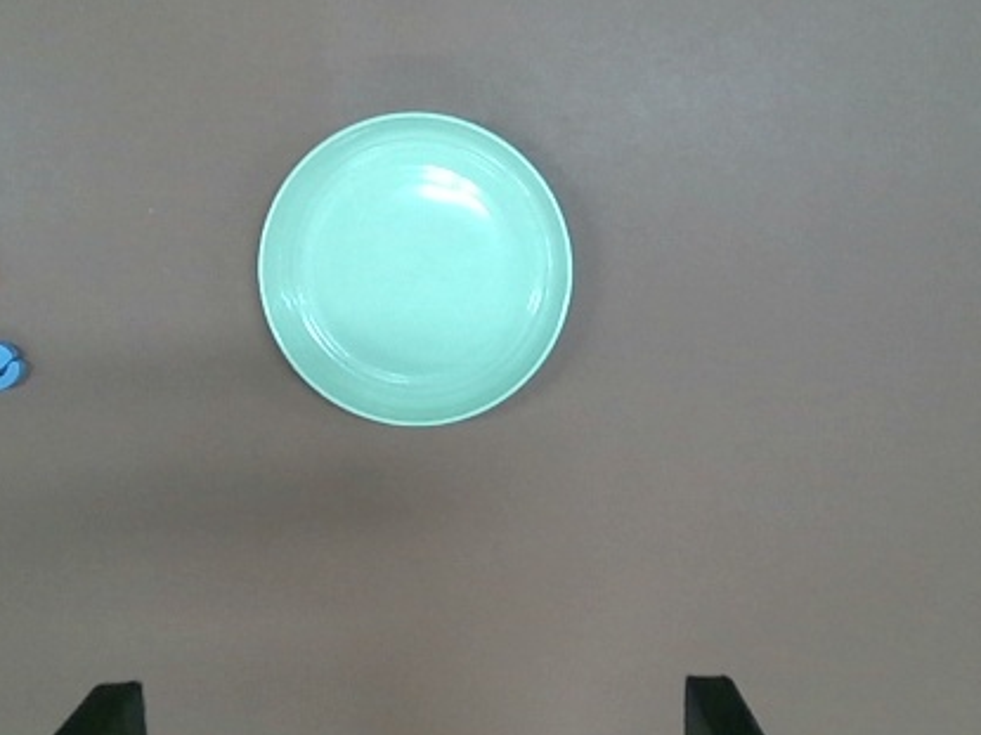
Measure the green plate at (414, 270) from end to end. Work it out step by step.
Physical size ≈ 19.9 cm
Edge pixels: (258, 270), (573, 270)
Apparent size = 573 - 258 = 315 px
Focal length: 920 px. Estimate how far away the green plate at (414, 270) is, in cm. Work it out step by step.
Depth = focal length · physical size / apparent size = 920 · 19.9 / 315 = 58.1 cm
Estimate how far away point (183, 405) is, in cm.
62.0
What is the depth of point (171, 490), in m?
0.630
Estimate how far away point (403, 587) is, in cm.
64.1
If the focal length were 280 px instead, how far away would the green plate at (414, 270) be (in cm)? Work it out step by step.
Depth = focal length · physical size / apparent size = 280 · 19.9 / 315 = 17.7 cm
